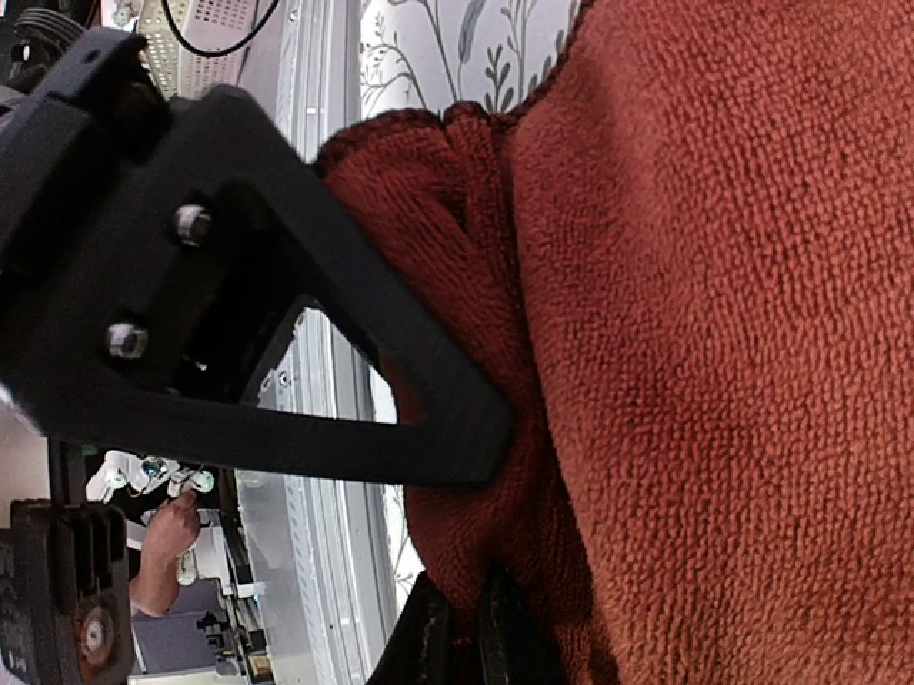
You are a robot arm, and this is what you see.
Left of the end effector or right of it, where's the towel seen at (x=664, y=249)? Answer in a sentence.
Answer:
Measured against the claw, the towel seen at (x=664, y=249) lies right.
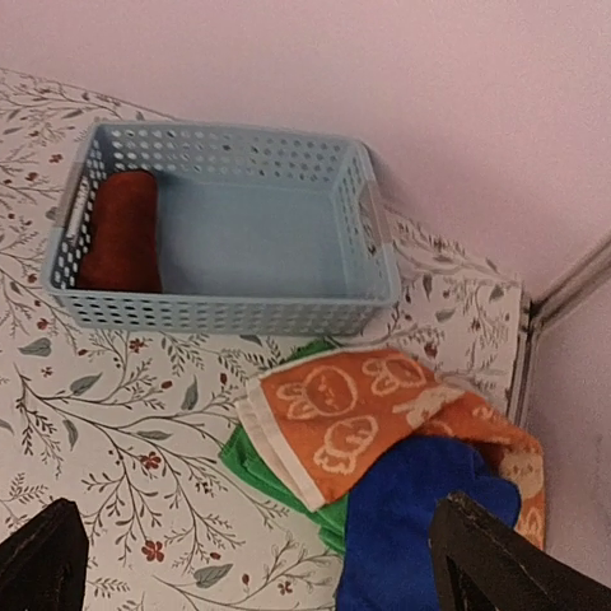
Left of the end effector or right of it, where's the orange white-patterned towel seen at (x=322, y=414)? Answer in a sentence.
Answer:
Measured against the claw, the orange white-patterned towel seen at (x=322, y=414) lies right.
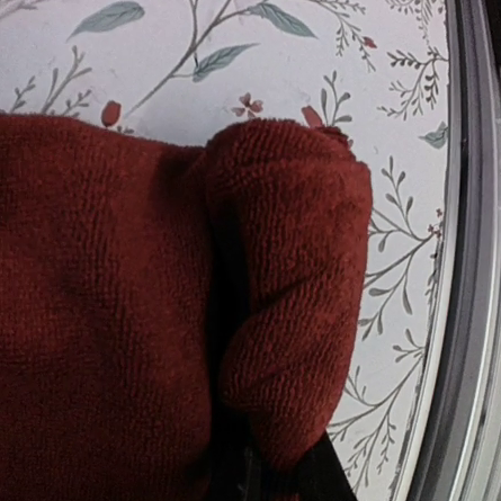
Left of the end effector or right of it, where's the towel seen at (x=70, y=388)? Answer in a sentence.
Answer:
Measured against the claw, the towel seen at (x=70, y=388) lies left.
